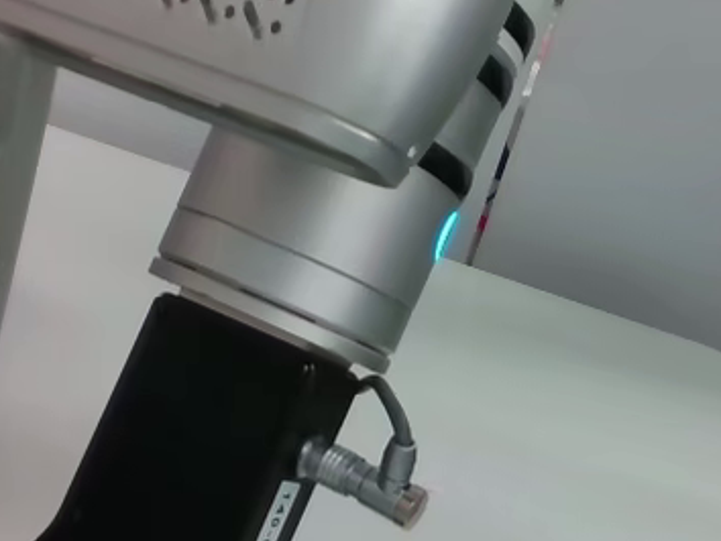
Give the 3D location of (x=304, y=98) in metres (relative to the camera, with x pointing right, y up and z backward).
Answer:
(-0.010, 0.029, -0.215)

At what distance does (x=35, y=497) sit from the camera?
18.01 inches

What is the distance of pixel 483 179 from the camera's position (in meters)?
0.874

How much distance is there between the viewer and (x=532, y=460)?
599 millimetres

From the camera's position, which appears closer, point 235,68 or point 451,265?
point 235,68

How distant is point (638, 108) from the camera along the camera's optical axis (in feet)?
2.731

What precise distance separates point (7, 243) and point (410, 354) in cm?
33.4

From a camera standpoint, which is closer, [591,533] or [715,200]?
[591,533]

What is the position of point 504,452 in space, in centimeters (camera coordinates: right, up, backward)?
(7.0, -8.9, -59.7)

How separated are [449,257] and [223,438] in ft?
2.185

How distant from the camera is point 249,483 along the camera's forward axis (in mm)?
237

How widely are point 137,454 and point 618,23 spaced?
646 mm

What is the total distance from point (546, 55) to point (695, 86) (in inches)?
3.93

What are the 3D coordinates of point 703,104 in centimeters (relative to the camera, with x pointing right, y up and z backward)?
(22.7, 11.0, -82.2)

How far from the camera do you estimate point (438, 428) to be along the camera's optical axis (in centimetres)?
60.3

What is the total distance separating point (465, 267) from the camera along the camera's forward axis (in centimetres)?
82.6

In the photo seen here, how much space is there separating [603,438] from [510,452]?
0.071 meters

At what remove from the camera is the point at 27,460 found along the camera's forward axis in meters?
0.478

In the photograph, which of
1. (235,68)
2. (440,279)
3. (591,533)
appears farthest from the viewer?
(440,279)

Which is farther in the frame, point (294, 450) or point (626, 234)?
point (626, 234)

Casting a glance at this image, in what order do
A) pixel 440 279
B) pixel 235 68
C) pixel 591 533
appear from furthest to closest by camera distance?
pixel 440 279 → pixel 591 533 → pixel 235 68

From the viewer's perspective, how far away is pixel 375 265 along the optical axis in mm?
244
